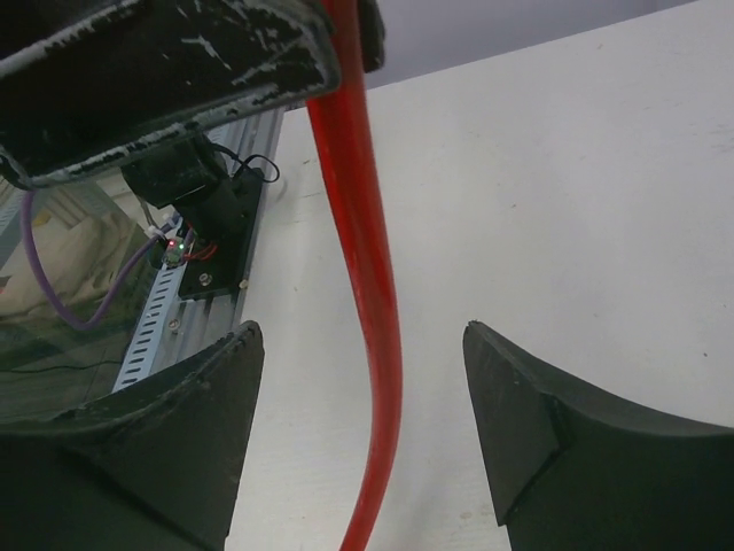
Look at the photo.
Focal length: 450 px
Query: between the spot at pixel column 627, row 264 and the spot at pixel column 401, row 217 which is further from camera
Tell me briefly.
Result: The spot at pixel column 401, row 217, it's more distant.
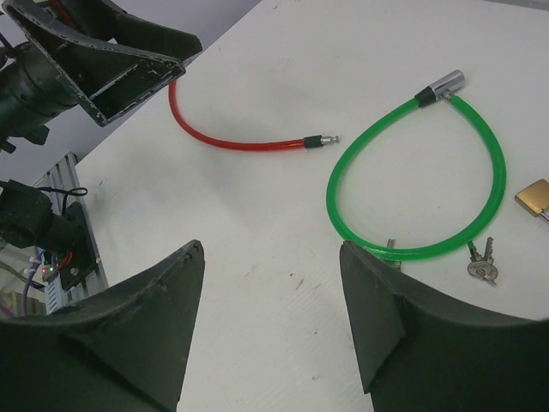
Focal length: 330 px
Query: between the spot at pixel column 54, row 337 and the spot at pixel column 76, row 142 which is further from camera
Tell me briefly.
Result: The spot at pixel column 76, row 142, it's more distant.
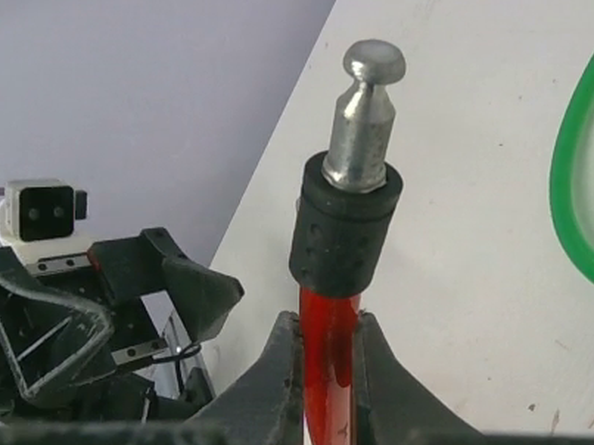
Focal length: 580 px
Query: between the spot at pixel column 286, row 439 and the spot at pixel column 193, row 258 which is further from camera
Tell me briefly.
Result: The spot at pixel column 193, row 258, it's more distant.
